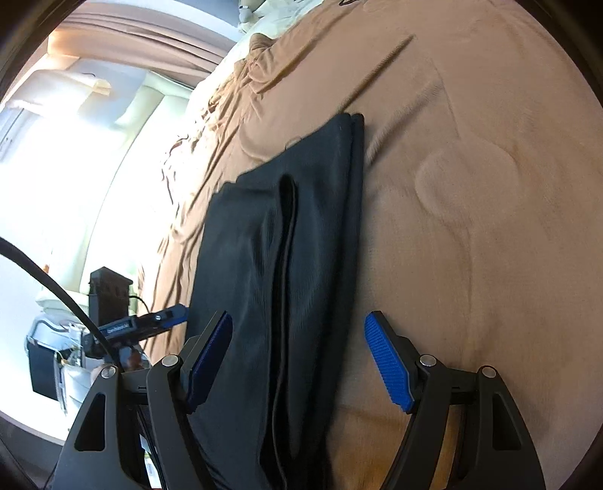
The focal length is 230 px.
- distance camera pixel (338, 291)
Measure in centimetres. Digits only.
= 11.3
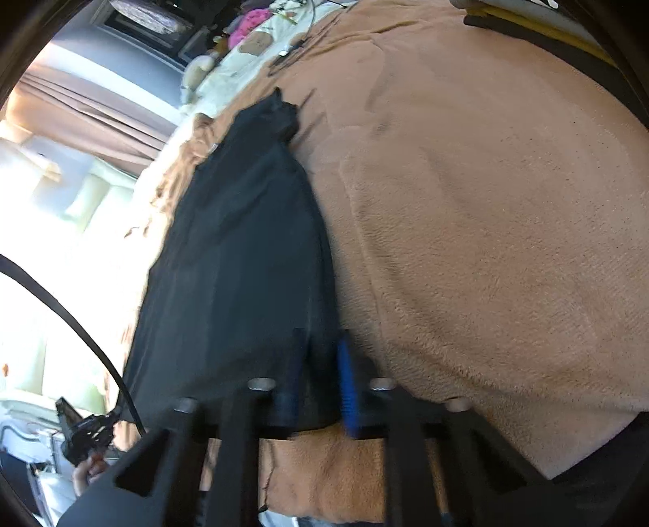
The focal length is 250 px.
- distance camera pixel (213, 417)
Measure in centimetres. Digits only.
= 6.6
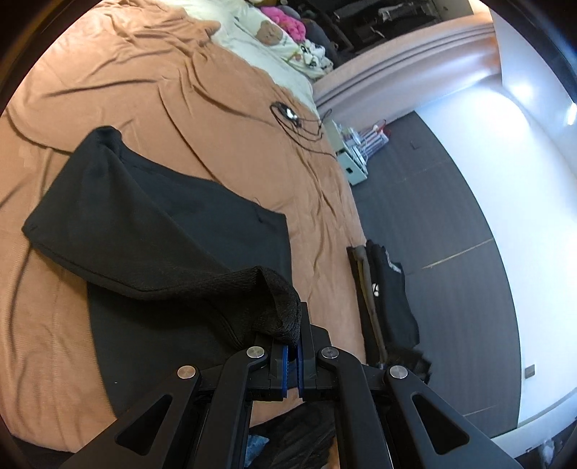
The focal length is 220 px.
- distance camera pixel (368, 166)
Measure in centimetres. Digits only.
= 167.6
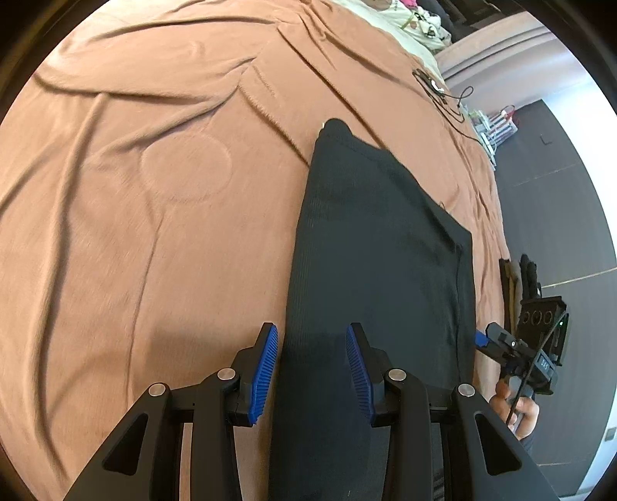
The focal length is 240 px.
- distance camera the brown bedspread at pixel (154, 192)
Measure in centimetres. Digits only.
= 9.8
